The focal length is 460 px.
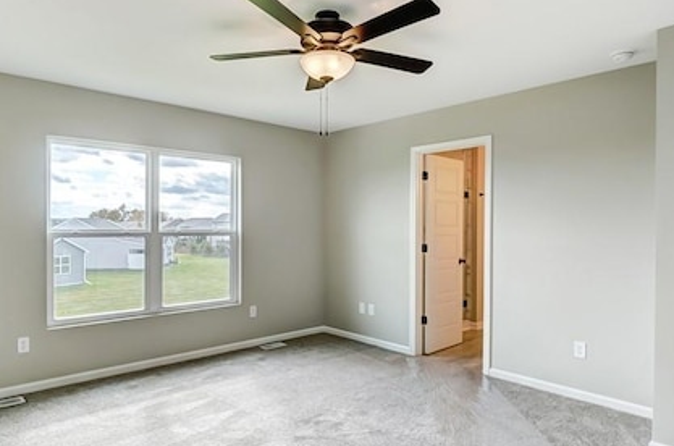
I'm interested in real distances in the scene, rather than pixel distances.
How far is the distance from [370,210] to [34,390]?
3614 millimetres

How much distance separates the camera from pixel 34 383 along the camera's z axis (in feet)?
11.4

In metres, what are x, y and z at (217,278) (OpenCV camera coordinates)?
(-1.30, 0.60, 4.81)

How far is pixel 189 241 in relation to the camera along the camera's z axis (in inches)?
180

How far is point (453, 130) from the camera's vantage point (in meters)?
4.52

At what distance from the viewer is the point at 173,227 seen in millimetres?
4439

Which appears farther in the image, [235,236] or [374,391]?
[235,236]

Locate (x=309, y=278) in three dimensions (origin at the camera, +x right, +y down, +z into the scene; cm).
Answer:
(-36, 69, 559)

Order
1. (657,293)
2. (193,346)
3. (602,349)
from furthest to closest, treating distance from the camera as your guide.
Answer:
(193,346), (602,349), (657,293)

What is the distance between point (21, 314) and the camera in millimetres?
3457

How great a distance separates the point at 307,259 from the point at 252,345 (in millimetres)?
1228

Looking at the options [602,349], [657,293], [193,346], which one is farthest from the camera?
[193,346]

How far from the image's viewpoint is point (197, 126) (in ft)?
15.0

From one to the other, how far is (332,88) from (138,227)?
86.1 inches

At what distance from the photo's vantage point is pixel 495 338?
13.8 ft

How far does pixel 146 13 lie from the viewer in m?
2.46

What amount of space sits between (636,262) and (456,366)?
1.80m

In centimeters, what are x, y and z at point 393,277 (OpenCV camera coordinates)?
(60, 60, 502)

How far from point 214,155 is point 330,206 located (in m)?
1.63

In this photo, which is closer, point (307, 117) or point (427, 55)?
point (427, 55)

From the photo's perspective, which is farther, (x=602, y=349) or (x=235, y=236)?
(x=235, y=236)

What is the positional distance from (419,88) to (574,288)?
80.9 inches

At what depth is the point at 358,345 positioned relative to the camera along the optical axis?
203 inches
